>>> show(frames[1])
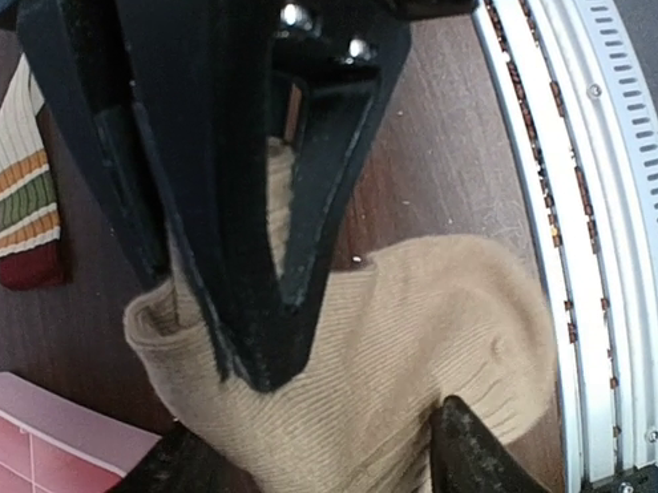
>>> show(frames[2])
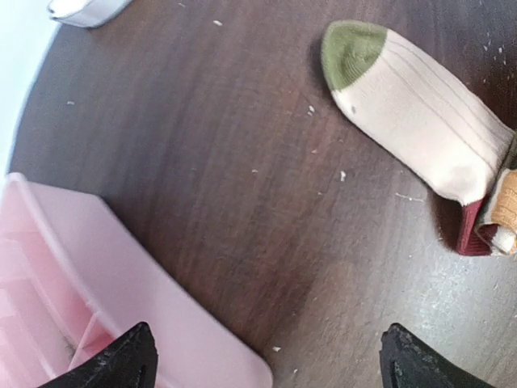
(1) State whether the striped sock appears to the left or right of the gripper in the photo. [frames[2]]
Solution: right
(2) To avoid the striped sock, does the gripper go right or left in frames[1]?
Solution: right
